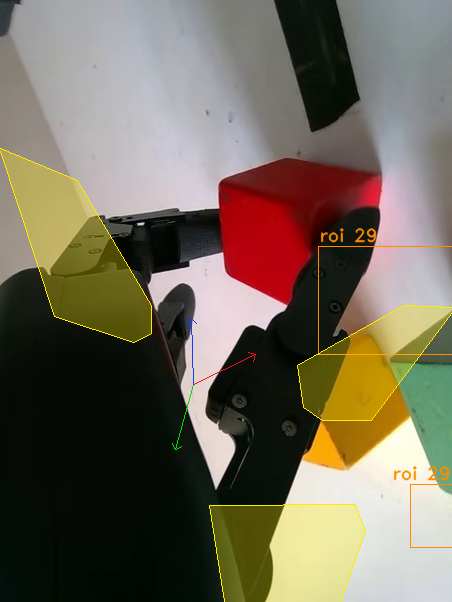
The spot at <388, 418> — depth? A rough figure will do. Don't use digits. one hundred eighty-one millimetres
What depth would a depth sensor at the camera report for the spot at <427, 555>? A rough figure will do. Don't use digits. two hundred twenty-two millimetres
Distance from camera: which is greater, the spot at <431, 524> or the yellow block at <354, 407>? the spot at <431, 524>
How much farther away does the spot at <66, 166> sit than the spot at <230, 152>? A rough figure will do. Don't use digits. three hundred two millimetres
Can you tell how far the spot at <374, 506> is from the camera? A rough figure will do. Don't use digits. two hundred forty-six millimetres
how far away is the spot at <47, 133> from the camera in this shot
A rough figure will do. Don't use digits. five hundred twenty-seven millimetres
